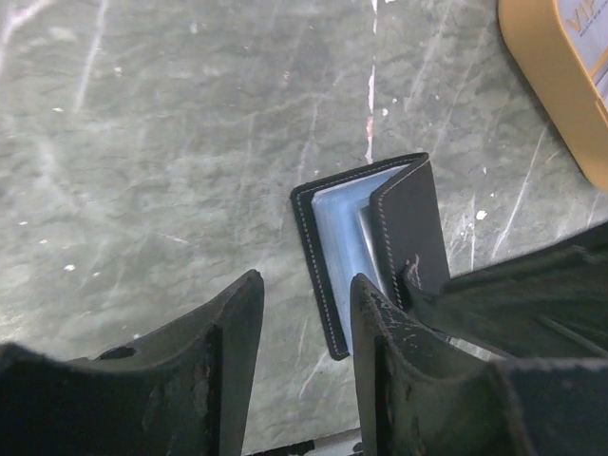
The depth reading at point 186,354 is seven centimetres.
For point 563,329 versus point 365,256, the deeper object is point 365,256.
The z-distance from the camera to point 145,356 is seven centimetres.
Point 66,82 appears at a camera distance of eighteen centimetres.
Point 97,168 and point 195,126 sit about five centimetres from each other.
